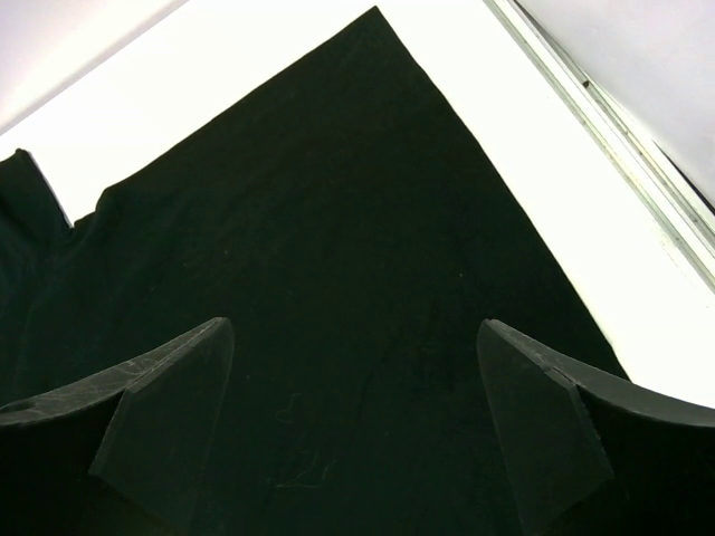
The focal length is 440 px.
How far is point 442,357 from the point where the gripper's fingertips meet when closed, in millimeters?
267

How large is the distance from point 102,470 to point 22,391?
0.51 m

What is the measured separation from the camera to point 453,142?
1.377 ft

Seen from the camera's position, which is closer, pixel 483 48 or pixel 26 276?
pixel 483 48

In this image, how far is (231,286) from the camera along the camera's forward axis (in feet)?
1.45

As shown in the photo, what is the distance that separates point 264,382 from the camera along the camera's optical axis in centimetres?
42.2

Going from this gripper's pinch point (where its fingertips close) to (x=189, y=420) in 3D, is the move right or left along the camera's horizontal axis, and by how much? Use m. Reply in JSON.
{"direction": "left", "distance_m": 0.040}

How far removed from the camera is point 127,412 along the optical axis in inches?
3.28

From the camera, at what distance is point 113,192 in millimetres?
479

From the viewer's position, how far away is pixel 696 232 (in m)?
0.38

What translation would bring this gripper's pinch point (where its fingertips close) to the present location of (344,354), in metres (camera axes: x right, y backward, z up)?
(-0.007, -0.263, -0.064)

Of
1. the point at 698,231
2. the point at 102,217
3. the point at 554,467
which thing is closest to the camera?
the point at 554,467

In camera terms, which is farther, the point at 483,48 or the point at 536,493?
the point at 483,48

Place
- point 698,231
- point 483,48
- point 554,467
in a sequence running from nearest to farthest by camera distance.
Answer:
point 554,467, point 698,231, point 483,48

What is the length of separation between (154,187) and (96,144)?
0.10 m

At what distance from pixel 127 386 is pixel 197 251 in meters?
0.39

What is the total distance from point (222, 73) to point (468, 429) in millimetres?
439

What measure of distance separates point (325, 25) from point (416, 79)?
4.65 inches

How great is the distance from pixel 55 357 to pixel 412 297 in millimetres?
383

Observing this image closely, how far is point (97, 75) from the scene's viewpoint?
0.51m

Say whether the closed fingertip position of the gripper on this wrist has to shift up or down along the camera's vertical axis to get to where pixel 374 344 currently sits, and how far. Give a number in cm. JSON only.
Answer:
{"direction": "down", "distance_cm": 5.3}

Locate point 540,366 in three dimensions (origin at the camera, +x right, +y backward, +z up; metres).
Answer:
(0.041, -0.096, -0.022)

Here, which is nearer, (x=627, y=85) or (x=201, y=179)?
(x=627, y=85)

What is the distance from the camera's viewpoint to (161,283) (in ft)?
1.49

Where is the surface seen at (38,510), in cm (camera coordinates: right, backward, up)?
(-4.6, -6.3, -3.6)

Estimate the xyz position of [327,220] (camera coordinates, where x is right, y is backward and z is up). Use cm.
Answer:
(-2.7, -43.1, 4.5)

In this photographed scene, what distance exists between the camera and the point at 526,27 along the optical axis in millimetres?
431
